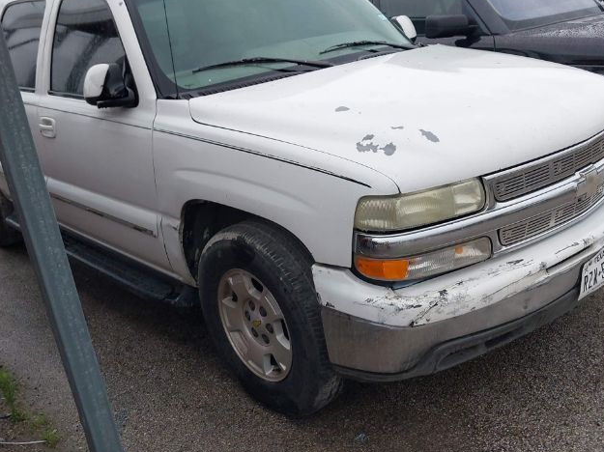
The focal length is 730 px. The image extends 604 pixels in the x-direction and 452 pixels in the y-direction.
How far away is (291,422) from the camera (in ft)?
10.3

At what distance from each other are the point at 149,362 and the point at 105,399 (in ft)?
5.26

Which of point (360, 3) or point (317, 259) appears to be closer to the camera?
point (317, 259)

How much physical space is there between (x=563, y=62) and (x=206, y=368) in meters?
2.94

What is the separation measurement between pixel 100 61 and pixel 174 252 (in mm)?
1097

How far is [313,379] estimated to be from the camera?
282 cm

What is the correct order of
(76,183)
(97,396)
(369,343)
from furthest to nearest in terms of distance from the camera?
(76,183)
(369,343)
(97,396)

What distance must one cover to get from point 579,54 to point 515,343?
2026 mm

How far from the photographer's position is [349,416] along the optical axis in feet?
10.3

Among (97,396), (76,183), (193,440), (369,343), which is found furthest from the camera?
(76,183)

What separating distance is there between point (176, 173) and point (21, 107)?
4.35 ft

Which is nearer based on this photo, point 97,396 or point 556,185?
point 97,396

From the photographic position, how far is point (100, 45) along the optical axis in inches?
145

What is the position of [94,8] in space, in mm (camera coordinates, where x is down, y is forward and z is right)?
(-1135, 3727, -1082)

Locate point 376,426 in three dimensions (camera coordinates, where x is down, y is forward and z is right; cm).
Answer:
(83, 305, 31)

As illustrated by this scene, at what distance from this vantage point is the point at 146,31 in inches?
136

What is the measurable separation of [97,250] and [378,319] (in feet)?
7.50

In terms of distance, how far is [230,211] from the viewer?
313cm

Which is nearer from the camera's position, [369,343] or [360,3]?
[369,343]

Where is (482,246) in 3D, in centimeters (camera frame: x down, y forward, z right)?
(7, 262, 65)

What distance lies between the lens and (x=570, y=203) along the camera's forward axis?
9.40ft

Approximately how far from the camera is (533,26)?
503 centimetres

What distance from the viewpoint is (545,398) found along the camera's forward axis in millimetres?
3105
